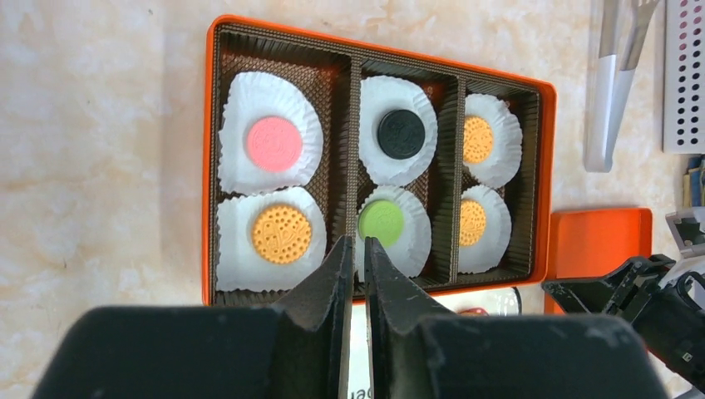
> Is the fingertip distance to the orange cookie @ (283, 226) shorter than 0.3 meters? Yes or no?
yes
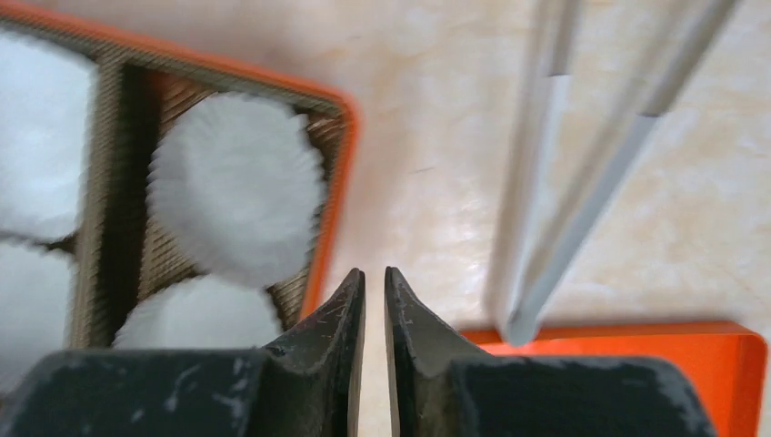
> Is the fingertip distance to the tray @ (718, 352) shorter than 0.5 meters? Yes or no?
yes
